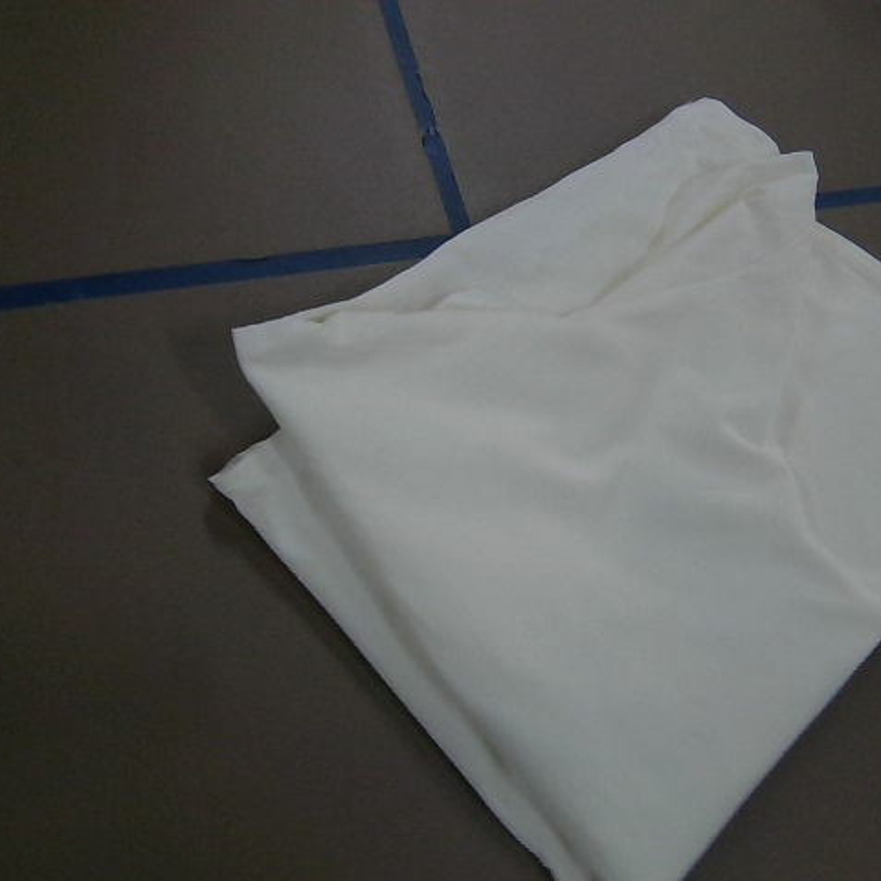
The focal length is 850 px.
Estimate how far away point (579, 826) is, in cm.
32.6
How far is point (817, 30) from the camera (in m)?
0.507
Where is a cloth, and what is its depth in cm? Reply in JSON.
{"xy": [617, 476], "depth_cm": 37.9}
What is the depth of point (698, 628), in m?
0.367
